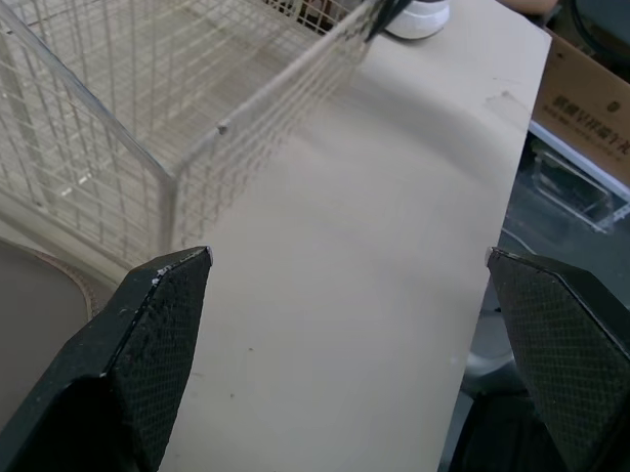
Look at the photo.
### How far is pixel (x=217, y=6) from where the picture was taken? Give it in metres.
That's 0.366 m.

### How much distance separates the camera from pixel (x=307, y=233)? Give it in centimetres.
27.5 cm.

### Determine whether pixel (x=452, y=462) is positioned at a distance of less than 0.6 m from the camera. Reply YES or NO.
YES

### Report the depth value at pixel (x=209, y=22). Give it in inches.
14.0 in, roughly.

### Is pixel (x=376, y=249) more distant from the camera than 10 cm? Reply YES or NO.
YES

